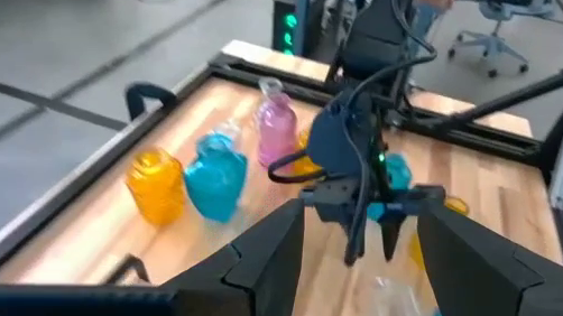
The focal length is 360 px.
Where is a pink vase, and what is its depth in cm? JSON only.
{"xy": [275, 115], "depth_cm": 58.3}
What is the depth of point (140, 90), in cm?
67.9
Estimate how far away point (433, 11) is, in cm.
165.7
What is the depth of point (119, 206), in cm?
52.7
